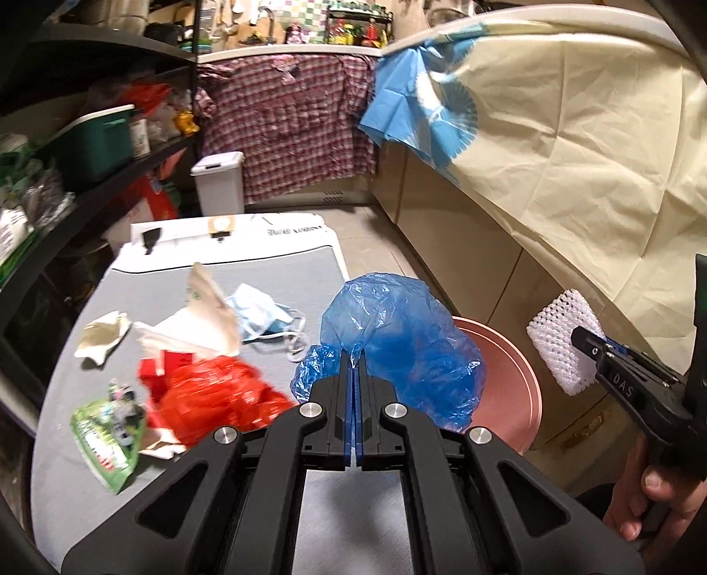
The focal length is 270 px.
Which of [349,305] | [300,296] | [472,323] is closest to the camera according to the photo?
[349,305]

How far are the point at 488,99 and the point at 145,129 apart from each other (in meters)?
0.860

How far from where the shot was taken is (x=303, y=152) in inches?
43.90

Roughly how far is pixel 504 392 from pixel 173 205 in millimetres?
1206

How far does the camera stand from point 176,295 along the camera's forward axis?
13.81 inches

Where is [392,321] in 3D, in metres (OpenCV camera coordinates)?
(0.019, 0.017, 0.133)

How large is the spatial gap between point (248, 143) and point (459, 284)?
3.402ft

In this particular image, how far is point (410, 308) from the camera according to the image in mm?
140

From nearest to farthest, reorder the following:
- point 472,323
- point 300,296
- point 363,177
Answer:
point 300,296 < point 472,323 < point 363,177

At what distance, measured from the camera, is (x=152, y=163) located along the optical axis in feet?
1.849

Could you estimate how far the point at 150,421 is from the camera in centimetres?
19.0

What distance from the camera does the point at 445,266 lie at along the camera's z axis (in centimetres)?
73.0

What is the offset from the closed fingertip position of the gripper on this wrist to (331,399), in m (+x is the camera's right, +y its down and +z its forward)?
(-0.007, 0.002, -0.045)

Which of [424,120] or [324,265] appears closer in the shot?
[324,265]

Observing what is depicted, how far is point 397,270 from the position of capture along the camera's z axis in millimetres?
988

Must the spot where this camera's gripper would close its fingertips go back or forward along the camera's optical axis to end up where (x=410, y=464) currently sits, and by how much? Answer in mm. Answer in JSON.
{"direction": "back", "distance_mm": 74}

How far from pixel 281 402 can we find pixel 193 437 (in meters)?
0.080

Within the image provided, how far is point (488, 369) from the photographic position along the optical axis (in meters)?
0.399

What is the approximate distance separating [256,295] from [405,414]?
0.879 ft

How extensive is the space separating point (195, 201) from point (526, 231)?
4.040 ft

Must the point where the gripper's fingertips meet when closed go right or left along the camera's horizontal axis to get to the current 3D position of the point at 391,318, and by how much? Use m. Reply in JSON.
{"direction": "right", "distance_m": 0.019}

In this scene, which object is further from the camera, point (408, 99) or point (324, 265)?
point (408, 99)

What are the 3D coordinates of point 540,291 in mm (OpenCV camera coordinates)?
(325, 5, 395)

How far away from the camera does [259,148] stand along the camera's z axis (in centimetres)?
105.0

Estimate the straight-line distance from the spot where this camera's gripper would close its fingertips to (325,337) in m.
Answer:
0.018

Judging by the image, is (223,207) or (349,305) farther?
(223,207)

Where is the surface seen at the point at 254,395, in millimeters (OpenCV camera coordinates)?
(-74, 79, 180)
